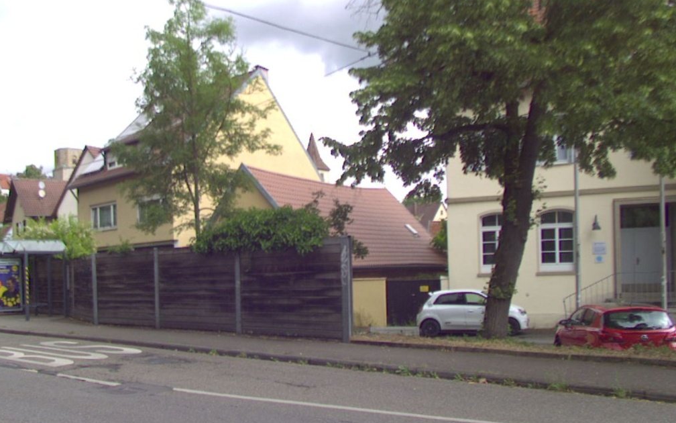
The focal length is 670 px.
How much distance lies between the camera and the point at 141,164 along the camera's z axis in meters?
17.4

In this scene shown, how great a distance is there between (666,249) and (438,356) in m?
16.8

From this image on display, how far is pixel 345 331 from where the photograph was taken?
1329 centimetres

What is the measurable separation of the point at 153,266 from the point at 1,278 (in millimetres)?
11130

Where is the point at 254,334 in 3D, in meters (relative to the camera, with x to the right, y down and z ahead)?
(-1.87, 2.66, 14.75)

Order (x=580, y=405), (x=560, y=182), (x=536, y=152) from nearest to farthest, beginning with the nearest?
(x=580, y=405) < (x=536, y=152) < (x=560, y=182)

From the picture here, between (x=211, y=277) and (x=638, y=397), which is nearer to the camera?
(x=638, y=397)

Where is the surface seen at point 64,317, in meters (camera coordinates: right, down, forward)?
(-9.57, 3.59, 22.17)

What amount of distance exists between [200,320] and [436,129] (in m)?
7.08

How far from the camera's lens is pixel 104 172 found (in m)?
36.2

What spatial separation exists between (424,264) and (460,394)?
82.8 ft

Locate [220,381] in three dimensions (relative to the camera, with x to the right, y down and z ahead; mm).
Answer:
(-1754, 2462, 9692)

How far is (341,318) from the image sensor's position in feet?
44.0

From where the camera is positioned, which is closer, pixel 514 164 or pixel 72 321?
pixel 514 164

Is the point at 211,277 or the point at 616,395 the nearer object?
the point at 616,395

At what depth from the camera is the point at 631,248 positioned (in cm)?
2532

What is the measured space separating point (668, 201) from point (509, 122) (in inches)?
446

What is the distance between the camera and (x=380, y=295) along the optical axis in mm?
26424

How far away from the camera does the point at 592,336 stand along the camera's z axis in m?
14.9

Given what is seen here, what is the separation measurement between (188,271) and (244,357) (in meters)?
4.74

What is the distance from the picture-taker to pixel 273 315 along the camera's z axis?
14.4 m

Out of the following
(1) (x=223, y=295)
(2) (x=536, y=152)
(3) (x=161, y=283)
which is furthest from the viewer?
(3) (x=161, y=283)

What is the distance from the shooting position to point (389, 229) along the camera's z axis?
3572 centimetres
